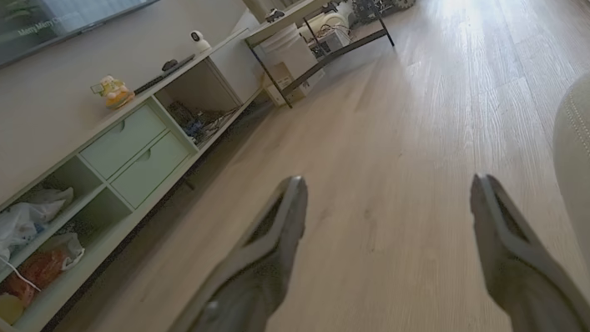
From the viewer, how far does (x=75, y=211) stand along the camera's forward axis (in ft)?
5.586

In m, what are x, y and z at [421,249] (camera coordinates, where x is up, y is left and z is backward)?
(-0.178, -0.264, -0.864)

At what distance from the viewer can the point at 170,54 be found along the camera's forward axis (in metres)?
2.627

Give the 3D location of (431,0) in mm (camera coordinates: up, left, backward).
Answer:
(1169, -945, -2729)

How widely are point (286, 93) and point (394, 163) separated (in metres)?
1.305

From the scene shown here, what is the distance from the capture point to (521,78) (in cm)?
114.5

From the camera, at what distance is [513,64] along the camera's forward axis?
4.076 feet

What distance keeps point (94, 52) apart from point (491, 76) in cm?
193.6

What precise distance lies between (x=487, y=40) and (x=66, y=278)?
5.787ft

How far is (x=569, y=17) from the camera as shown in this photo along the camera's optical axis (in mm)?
1260

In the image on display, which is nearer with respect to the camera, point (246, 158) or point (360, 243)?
point (360, 243)

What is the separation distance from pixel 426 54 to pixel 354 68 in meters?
0.601

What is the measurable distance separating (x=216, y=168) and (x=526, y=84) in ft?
5.344

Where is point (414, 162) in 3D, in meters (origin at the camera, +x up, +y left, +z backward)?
(0.006, -0.338, -1.155)

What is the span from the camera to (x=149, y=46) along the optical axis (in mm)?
2536

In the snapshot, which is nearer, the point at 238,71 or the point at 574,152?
the point at 574,152

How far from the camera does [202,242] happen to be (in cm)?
163.6

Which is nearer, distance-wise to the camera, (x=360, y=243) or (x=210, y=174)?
(x=360, y=243)

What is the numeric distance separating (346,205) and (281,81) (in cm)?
142.7

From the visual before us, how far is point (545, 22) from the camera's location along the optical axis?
1.345 metres

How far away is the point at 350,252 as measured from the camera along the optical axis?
1015mm

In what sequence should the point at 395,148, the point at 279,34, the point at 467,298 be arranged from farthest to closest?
1. the point at 279,34
2. the point at 395,148
3. the point at 467,298

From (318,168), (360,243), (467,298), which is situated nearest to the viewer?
(467,298)
